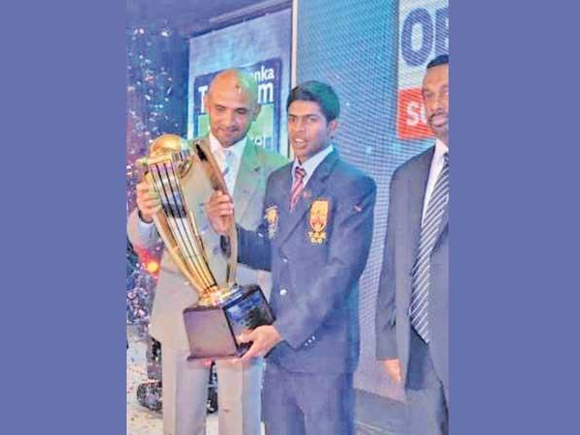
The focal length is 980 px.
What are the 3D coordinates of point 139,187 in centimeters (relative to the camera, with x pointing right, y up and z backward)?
(-56, 11, -368)

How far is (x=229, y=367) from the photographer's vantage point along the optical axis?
11.6 ft

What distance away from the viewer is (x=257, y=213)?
3539 millimetres

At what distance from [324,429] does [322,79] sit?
3.94 feet

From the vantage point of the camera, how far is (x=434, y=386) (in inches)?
128

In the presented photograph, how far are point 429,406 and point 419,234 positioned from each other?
1.87ft

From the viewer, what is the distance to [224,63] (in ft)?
11.9

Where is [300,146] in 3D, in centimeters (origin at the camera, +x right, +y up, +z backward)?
(4, 25, -343)

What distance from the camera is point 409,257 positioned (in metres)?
3.27

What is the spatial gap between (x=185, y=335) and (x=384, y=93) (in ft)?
3.81

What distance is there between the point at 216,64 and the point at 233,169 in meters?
0.40

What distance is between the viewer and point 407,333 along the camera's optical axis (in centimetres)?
324

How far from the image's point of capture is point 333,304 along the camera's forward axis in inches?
132

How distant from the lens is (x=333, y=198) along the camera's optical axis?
337cm

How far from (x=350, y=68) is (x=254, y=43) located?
0.40 meters

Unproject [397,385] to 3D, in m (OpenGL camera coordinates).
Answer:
(0.36, -0.56, -3.28)

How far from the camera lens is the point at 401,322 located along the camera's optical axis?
128 inches

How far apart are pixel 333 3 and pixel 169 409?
1605 mm
